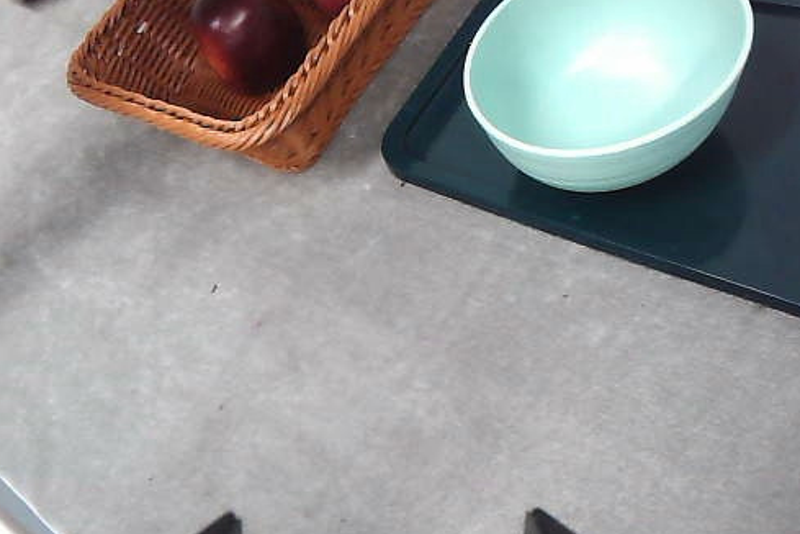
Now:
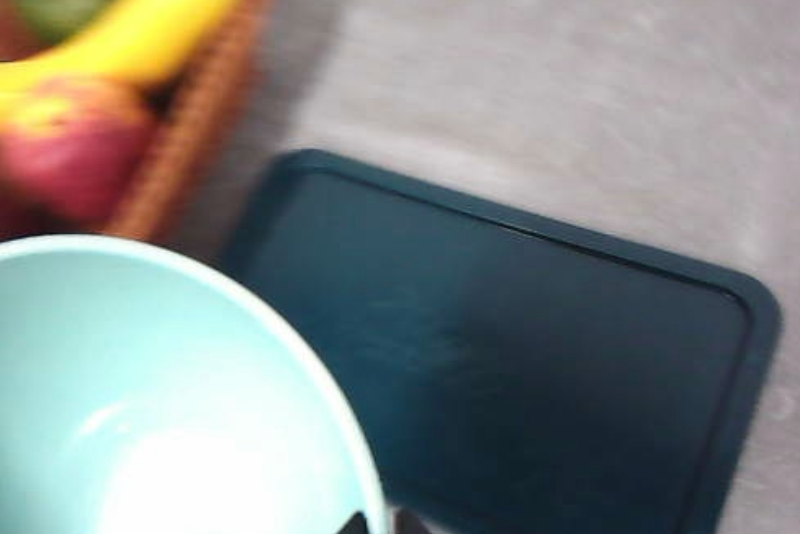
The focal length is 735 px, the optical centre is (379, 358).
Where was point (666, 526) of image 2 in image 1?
out of view
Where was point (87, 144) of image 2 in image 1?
out of view
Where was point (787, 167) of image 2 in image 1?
out of view
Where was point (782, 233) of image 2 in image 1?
out of view
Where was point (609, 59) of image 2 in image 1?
out of view
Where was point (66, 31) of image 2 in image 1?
out of view
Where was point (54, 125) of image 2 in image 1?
out of view
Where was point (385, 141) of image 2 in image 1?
out of view
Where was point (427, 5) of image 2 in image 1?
out of view
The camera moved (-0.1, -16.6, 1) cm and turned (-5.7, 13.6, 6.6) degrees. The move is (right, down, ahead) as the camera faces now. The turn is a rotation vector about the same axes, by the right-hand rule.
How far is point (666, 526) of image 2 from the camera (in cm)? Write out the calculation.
Same point in image 1: out of view, so can't triangulate
Depth by eye: about 31.5 cm
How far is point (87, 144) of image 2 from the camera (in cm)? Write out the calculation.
Same point in image 1: out of view, so can't triangulate
Depth by eye: about 35.5 cm
